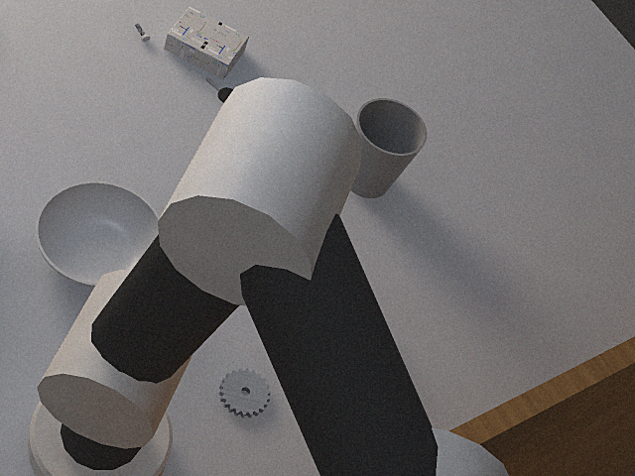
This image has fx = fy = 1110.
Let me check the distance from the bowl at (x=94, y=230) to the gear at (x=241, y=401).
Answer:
0.26 metres
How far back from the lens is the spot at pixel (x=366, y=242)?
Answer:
1.37 metres
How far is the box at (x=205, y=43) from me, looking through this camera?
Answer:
1.44 metres
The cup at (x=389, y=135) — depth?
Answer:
1.40 metres
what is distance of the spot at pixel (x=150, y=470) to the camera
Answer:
1.08 metres
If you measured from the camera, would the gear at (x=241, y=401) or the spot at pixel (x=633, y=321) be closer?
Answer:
the gear at (x=241, y=401)
